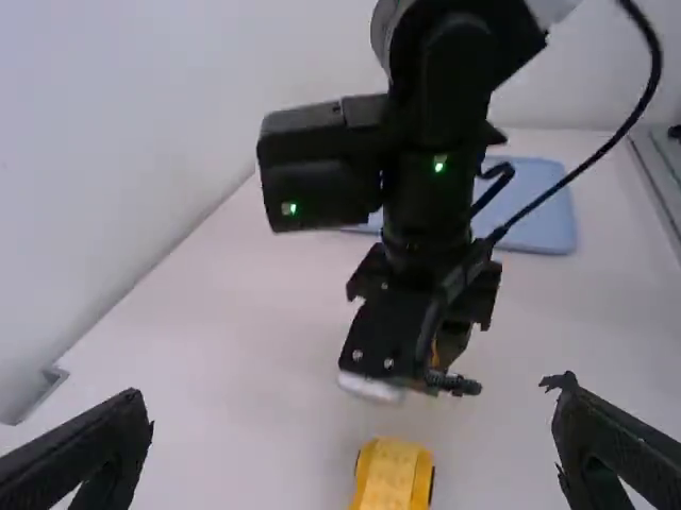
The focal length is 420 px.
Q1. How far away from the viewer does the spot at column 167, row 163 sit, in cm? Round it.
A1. 62 centimetres

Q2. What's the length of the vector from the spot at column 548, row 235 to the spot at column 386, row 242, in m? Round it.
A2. 0.38 metres

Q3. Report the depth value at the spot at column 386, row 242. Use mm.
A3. 270 millimetres

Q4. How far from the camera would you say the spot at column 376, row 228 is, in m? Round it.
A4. 0.61 metres

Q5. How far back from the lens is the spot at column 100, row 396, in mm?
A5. 419 millimetres

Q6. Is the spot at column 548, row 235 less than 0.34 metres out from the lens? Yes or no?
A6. No

